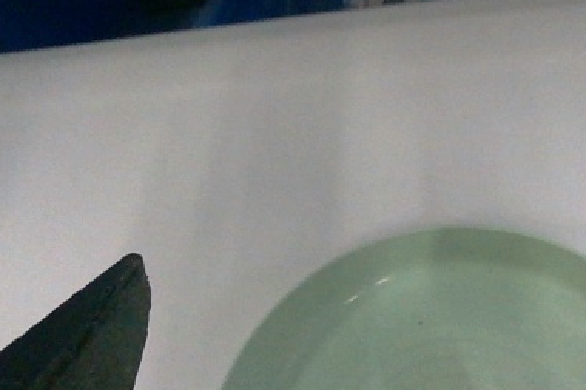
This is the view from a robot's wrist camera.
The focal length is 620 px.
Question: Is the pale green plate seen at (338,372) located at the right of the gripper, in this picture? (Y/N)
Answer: N.

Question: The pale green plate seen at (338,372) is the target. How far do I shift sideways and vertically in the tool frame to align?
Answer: Left: 0.01 m, down: 0.14 m.

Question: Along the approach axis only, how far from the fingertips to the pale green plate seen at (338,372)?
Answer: 0.09 m.

